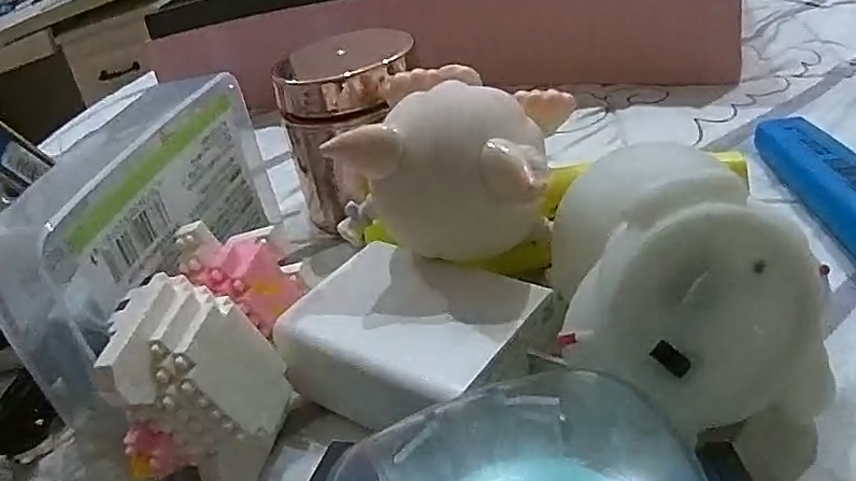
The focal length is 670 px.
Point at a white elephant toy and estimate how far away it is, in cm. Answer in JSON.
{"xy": [712, 308], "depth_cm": 9.8}
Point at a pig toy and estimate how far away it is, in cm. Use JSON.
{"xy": [454, 179], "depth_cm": 12.9}
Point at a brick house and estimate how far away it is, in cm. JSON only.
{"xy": [196, 383], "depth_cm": 11.1}
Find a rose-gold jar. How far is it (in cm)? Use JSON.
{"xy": [341, 103], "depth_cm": 17.4}
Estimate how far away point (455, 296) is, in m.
0.137
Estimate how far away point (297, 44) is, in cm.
27.0
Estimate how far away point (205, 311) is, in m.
0.116
